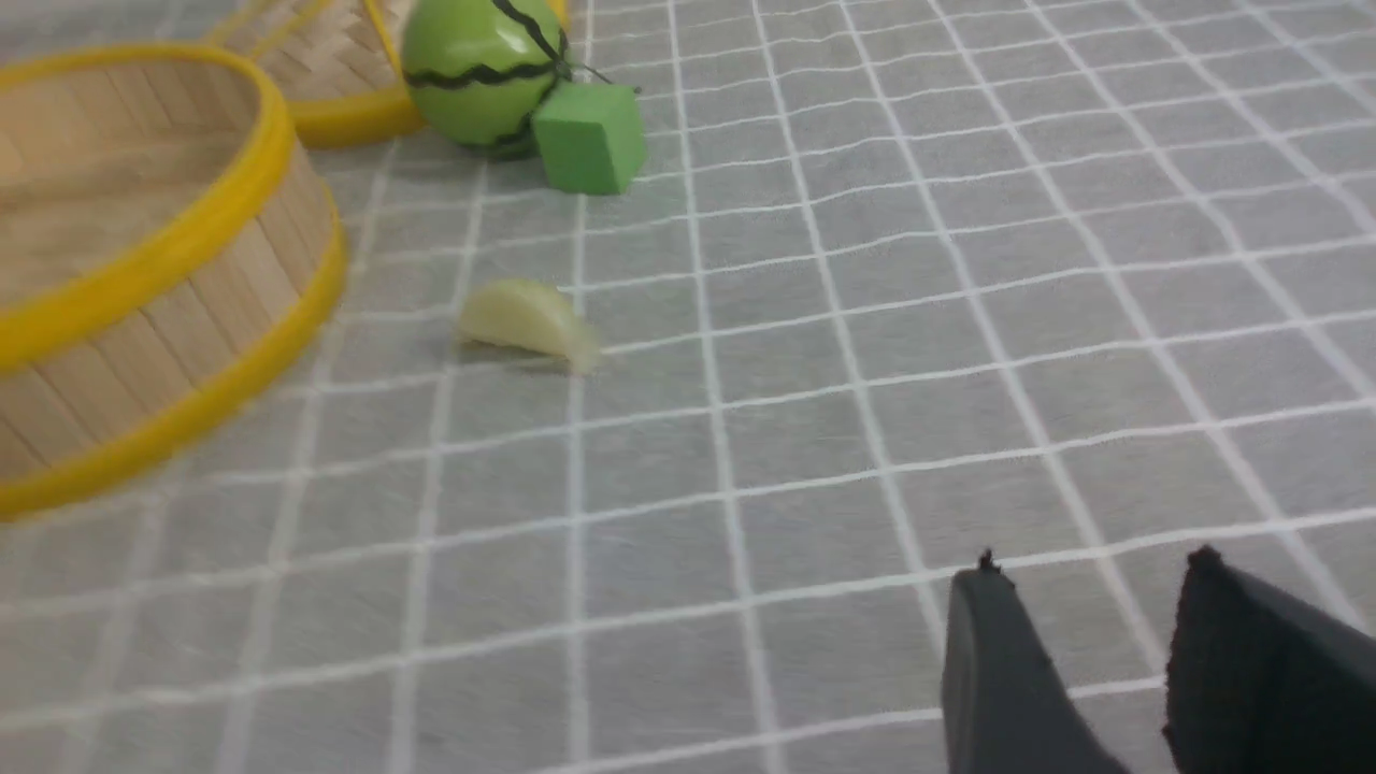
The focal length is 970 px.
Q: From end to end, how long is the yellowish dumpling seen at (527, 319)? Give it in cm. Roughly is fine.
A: It's about 5 centimetres long.
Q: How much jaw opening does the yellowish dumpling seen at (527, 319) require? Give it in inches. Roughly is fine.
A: Around 1 inch, I'd say.
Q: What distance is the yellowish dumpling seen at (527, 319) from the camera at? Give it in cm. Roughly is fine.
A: It's roughly 35 centimetres from the lens.
